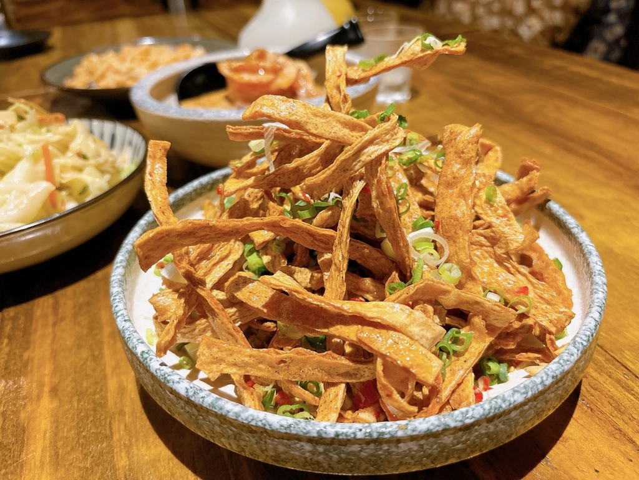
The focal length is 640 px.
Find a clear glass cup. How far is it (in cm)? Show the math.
Pixel: (389, 47)
Edges: (390, 25), (393, 102)
Size in the image = √((393 − 390)² + (102 − 25)²) = 77 px
True size ≈ 8.4 cm
Distance from the camera = focal length × true size / size in the image = 640 × 8.4 / 77 = 69.8 cm
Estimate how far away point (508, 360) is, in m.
0.282
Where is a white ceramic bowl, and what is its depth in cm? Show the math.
Pixel: (364, 437)
Edges: (137, 376), (582, 372)
Size in the image = √((582 − 137)² + (376 − 372)²) = 445 px
True size ≈ 16.2 cm
Distance from the camera = focal length × true size / size in the image = 640 × 16.2 / 445 = 23.3 cm
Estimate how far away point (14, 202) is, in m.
0.391
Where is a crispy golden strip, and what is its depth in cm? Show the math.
Pixel: (243, 228)
Edges: (143, 234), (393, 264)
Size in the image = √((393 − 143)² + (264 − 234)²) = 252 px
True size ≈ 10.7 cm
Distance from the camera = focal length × true size / size in the image = 640 × 10.7 / 252 = 27.2 cm
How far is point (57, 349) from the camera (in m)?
0.344
